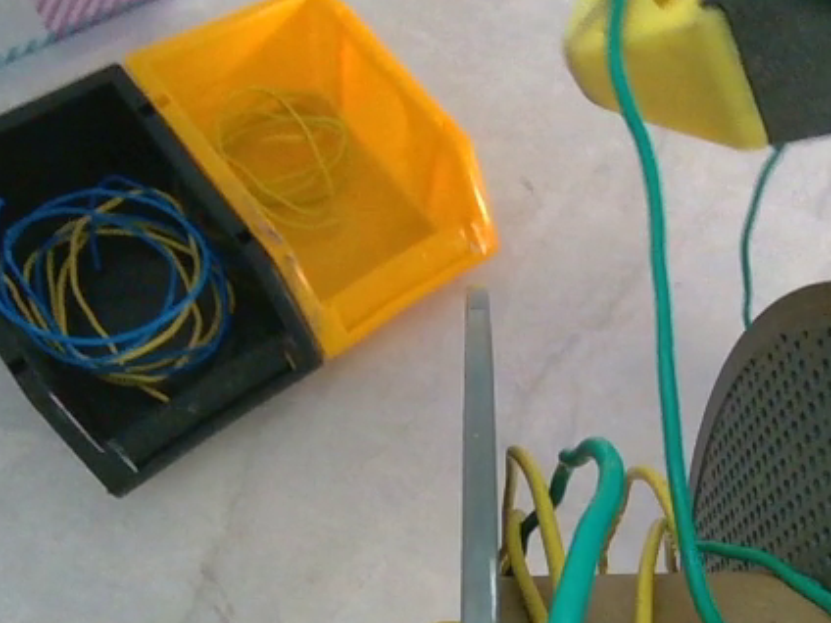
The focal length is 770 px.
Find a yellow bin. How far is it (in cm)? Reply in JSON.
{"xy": [351, 177], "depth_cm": 47.5}
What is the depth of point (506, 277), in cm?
47.1
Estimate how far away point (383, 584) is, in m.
0.396
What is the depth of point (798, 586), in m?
0.152
